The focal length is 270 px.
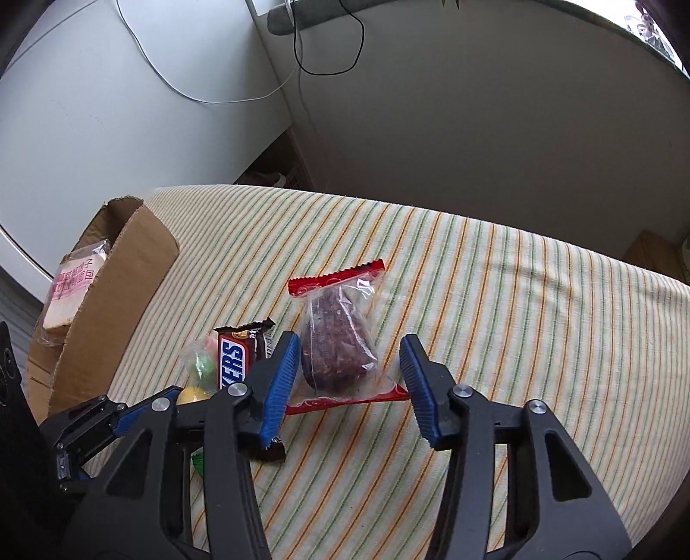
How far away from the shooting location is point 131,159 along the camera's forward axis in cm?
28.7

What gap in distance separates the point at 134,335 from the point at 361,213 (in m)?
0.218

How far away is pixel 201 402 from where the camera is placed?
0.228 ft

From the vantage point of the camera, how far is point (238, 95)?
426 mm

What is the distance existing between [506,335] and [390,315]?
0.208 ft

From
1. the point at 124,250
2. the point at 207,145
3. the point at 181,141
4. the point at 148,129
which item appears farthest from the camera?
the point at 207,145

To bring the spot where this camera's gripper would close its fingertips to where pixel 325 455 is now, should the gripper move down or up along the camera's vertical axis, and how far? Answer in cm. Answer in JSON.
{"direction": "down", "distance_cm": 5.2}

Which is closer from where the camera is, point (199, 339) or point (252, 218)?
point (199, 339)

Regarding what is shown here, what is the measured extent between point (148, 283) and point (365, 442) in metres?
0.208

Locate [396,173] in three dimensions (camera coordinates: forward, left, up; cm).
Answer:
(59.4, -11.8, 23.4)

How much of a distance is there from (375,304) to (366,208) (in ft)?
0.246

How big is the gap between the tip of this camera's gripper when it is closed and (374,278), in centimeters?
3.6

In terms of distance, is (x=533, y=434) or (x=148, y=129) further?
(x=148, y=129)

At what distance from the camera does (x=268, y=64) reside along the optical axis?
1.470ft

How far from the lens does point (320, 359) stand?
3.99 inches

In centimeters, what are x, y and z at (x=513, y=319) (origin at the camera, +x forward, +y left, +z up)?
(11.9, -8.8, -2.5)

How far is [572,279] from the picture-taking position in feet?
0.386

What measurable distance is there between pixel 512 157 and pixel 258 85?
21.75 inches

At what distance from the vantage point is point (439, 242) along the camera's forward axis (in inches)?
6.08

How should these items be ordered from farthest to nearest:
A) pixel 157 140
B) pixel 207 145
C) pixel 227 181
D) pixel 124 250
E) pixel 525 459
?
1. pixel 227 181
2. pixel 207 145
3. pixel 157 140
4. pixel 124 250
5. pixel 525 459

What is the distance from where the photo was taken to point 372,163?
60.2 cm

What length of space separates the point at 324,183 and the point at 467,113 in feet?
1.488

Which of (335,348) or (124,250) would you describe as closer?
(335,348)

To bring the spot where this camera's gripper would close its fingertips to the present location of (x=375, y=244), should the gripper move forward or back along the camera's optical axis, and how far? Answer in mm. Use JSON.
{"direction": "forward", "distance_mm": 36}

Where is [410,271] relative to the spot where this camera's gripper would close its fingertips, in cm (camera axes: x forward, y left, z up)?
(1.9, -3.5, 3.7)

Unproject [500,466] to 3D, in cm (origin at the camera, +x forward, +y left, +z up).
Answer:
(8.2, -7.1, -8.9)

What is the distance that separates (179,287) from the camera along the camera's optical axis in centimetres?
18.7
